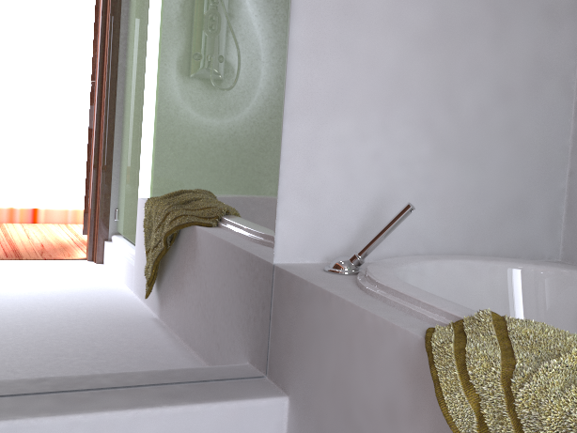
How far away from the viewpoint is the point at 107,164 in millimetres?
2145

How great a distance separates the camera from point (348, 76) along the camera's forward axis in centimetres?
239

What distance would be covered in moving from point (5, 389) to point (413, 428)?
1051 mm

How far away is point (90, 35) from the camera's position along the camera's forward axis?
2088 mm

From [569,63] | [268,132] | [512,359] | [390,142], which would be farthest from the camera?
[569,63]

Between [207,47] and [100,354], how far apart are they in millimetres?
844

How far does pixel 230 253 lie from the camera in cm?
230

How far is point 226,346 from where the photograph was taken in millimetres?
2334

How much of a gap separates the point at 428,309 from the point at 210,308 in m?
0.72

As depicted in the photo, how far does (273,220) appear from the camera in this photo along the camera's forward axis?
234cm

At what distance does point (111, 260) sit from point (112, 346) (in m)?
0.22

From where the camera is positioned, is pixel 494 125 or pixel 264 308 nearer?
pixel 264 308

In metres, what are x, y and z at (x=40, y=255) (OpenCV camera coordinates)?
(-0.61, 0.09, 2.12)

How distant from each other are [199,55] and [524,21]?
3.57 ft

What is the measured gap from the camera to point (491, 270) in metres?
2.46

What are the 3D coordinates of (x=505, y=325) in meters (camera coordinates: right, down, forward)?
(0.41, 0.20, 1.55)

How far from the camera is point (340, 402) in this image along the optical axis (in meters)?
1.96

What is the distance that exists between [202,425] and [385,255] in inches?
29.3

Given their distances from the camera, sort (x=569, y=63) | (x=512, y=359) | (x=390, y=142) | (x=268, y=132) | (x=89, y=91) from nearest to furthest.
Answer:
(x=512, y=359), (x=89, y=91), (x=268, y=132), (x=390, y=142), (x=569, y=63)

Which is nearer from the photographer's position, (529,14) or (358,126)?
(358,126)

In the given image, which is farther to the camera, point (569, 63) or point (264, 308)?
point (569, 63)

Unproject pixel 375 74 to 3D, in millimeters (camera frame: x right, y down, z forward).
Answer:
(255, -417, 2424)

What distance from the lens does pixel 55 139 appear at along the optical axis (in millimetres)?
2091
